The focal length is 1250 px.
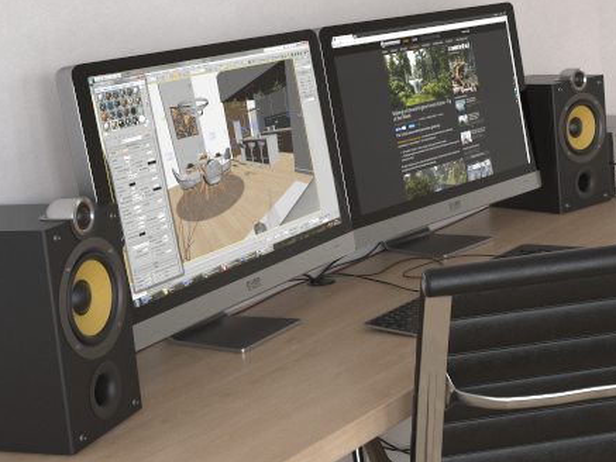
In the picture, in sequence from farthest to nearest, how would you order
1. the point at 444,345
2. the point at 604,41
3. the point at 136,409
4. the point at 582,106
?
the point at 604,41 → the point at 582,106 → the point at 136,409 → the point at 444,345

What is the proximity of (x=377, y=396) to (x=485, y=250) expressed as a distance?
3.15 ft

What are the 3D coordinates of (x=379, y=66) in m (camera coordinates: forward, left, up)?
(2.65, -0.15, 0.35)

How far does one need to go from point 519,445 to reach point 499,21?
142cm

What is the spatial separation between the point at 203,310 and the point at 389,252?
2.65 ft

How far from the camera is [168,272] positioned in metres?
2.08

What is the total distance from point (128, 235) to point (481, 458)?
652 mm

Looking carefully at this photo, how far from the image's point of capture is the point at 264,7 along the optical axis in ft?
8.29

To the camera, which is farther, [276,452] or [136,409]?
[136,409]

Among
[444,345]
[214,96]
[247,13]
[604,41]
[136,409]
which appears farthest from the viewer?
[604,41]

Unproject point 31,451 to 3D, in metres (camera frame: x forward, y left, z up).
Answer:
(1.81, 0.39, -0.31)

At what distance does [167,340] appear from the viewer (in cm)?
233

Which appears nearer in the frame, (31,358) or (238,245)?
(31,358)

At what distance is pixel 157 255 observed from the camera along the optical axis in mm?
2057

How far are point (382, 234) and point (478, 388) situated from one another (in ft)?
2.94

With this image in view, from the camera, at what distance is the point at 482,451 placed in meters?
1.82

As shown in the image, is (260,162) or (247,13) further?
(247,13)

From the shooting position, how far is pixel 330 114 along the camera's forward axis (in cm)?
253

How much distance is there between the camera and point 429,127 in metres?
2.76

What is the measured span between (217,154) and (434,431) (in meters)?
0.69

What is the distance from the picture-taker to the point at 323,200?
2481 mm

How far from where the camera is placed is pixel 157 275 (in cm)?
205

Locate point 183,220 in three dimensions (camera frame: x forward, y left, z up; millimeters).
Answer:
(2121, 210, 18)
